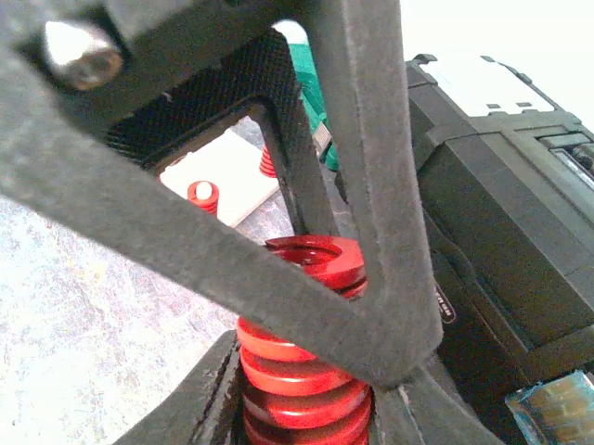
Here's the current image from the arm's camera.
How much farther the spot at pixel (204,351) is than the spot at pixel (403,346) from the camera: 24.4 centimetres.
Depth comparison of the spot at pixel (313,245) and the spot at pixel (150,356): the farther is the spot at pixel (150,356).
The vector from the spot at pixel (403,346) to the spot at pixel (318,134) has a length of 43.9 centimetres.
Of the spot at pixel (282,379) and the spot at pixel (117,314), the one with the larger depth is the spot at pixel (117,314).
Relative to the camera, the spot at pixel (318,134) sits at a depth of 48.2 centimetres.
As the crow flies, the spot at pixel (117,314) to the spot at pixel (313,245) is 28.1 centimetres.
